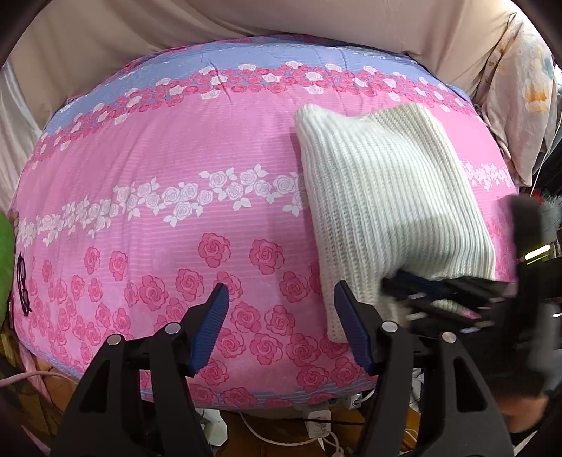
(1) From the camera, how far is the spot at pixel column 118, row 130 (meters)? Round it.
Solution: About 0.30 meters
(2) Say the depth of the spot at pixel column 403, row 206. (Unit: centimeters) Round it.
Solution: About 18 centimeters
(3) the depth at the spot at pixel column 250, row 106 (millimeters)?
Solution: About 322 millimeters
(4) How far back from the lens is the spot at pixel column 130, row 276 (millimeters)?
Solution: About 213 millimeters
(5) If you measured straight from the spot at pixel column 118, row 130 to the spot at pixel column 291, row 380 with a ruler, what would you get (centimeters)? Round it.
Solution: About 49 centimeters
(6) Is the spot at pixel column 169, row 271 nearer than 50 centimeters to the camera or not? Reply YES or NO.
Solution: YES
